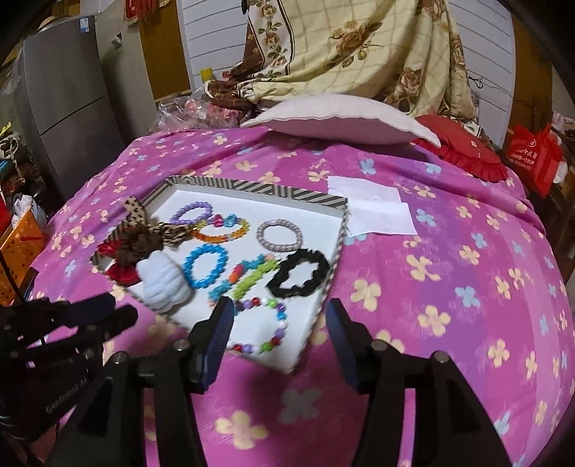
Work out how far the spot at (228, 102) is from the camera's viewpoint. (in meters) Number only.
0.727
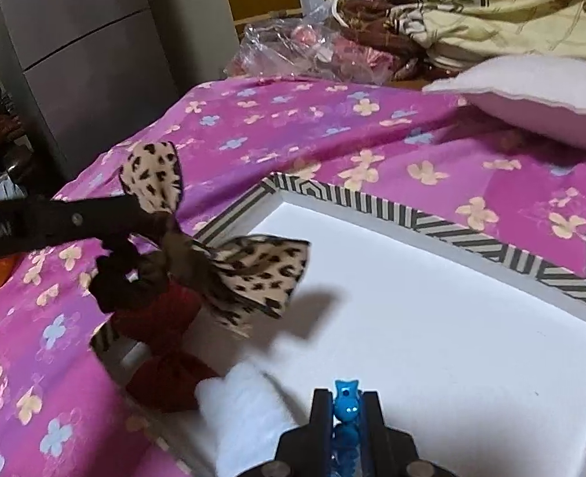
Work out how far the spot at (339, 18) is from the camera's viewpoint. (in meters) Number only.
0.734
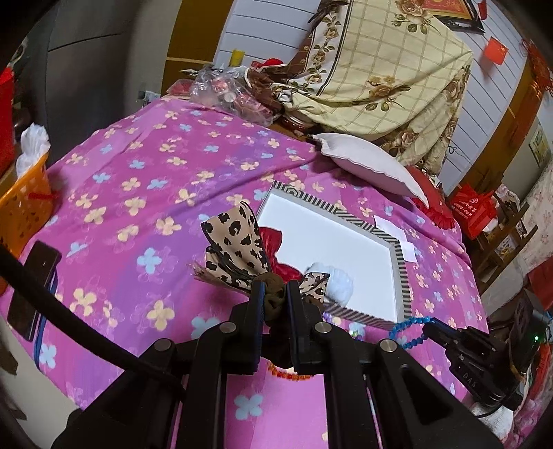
Work out how far the spot at (397, 271) is from the camera's viewpoint. (in meters) Number only.
0.415
